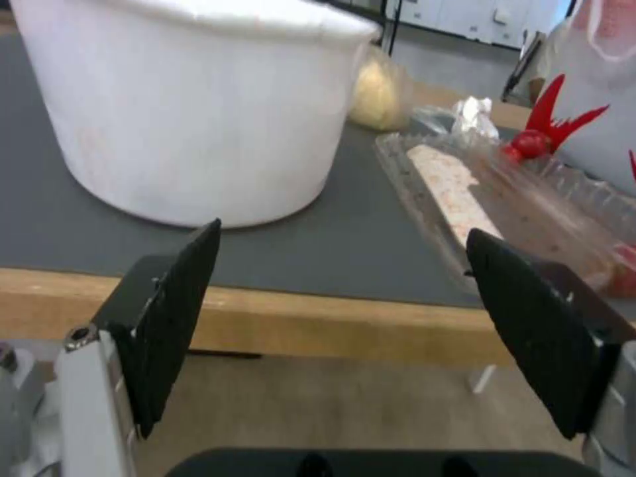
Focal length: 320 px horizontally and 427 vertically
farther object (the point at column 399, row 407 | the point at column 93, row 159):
the point at column 399, row 407
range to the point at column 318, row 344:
174 mm
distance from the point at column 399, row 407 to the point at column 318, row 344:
1042 mm
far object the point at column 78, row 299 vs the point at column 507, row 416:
the point at column 507, row 416
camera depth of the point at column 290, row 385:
1081 mm
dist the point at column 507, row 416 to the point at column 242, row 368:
960 mm
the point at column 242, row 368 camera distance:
1093 mm
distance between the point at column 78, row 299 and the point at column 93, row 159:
56 mm
